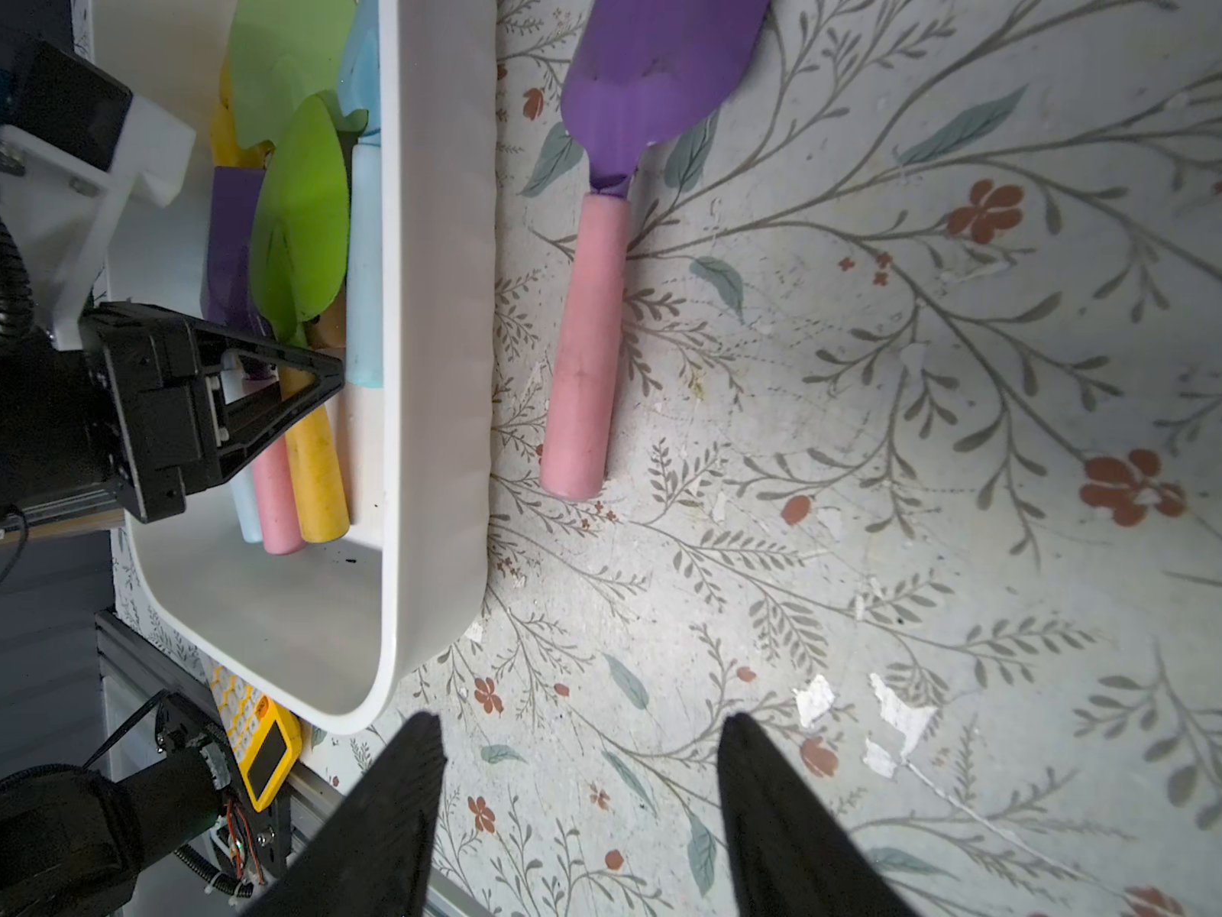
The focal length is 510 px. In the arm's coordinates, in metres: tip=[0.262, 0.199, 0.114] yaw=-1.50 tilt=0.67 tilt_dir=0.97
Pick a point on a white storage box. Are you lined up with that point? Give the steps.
White storage box: pixel (320, 622)
Spot straight below the gripper: (744, 586)
Gap right in the picture ≈ -0.207 m
Gap up in the picture ≈ -0.044 m
Picture right, in the arm's axes = (cos(yaw), sin(yaw)) = (cos(-1.50), sin(-1.50)) = (0.071, -0.997)
Picture up, in the arm's axes = (-sin(yaw), cos(yaw)) = (0.997, 0.071)
Move = gap right × picture right + gap up × picture up = -0.207 × (0.071, -0.997) + (-0.044) × (0.997, 0.071) = (-0.059, 0.203) m
New position = tip + move = (0.262, 0.199) + (-0.059, 0.203) = (0.203, 0.402) m
Distance to move = √((-0.059)² + 0.203²) = 0.211 m
Lined up (within 0.02 m)? 0.211 ≥ 0.02, so no
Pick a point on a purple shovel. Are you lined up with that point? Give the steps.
Purple shovel: pixel (661, 59)
Spot straight below the gripper: (744, 586)
Gap right in the picture ≈ -0.021 m
Gap up in the picture ≈ 0.158 m
Picture right, in the arm's axes = (cos(yaw), sin(yaw)) = (cos(-1.50), sin(-1.50)) = (0.071, -0.997)
Picture up, in the arm's axes = (-sin(yaw), cos(yaw)) = (0.997, 0.071)
Move = gap right × picture right + gap up × picture up = -0.021 × (0.071, -0.997) + 0.158 × (0.997, 0.071) = (0.156, 0.032) m
New position = tip + move = (0.262, 0.199) + (0.156, 0.032) = (0.418, 0.231) m
Distance to move = √(0.156² + 0.032²) = 0.159 m
Lined up (within 0.02 m)? 0.159 ≥ 0.02, so no
